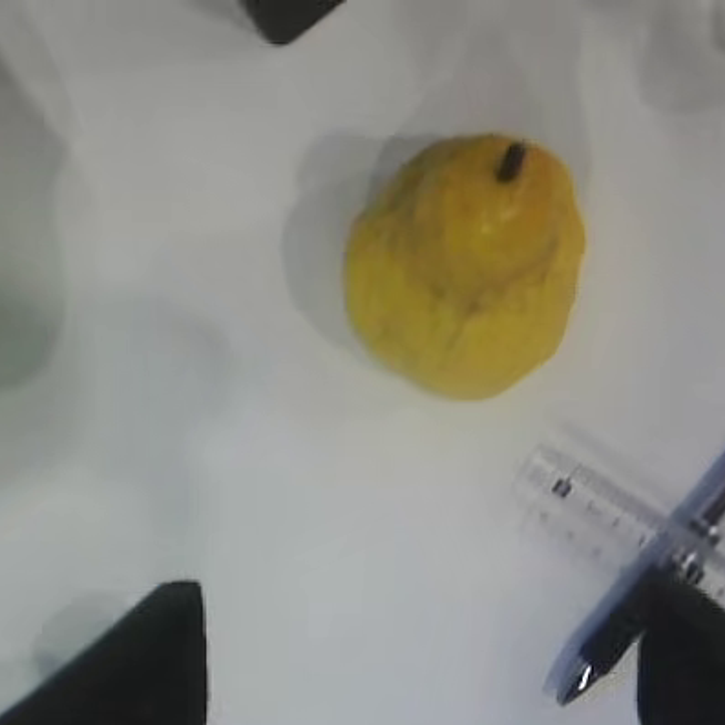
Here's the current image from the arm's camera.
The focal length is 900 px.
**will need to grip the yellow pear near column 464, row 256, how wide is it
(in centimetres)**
6

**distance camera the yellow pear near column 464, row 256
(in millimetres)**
212

